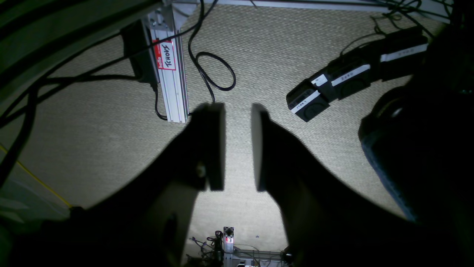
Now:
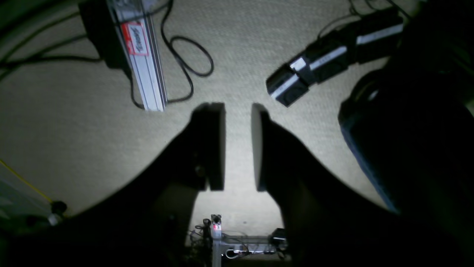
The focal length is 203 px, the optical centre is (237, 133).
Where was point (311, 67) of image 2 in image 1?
[333, 83]
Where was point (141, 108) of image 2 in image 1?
[164, 119]
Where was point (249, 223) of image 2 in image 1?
[261, 238]
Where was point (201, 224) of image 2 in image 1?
[213, 236]
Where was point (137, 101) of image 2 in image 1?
[160, 112]
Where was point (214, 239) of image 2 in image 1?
[226, 253]
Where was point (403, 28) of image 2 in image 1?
[427, 47]
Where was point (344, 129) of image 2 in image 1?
[365, 145]
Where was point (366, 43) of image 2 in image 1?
[390, 61]
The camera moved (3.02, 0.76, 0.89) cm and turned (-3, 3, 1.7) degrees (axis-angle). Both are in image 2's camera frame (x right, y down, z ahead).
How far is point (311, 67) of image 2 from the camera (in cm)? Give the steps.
Match in image 1: (333, 83)
Lens distortion: small
Corrected for the turn = (333, 83) rotated by (3, -3, -1.7) degrees = (320, 70)
Disparity in x = 320 - 311 = 9 px, too small to triangulate
Depth by eye ~ 61.3 cm
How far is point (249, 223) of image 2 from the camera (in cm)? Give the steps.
Match in image 1: (261, 238)
Lens distortion: small
Corrected for the turn = (261, 238) rotated by (3, -3, -1.7) degrees = (253, 224)
Disparity in x = 253 - 249 = 4 px, too small to triangulate
Depth by eye ~ 151.1 cm
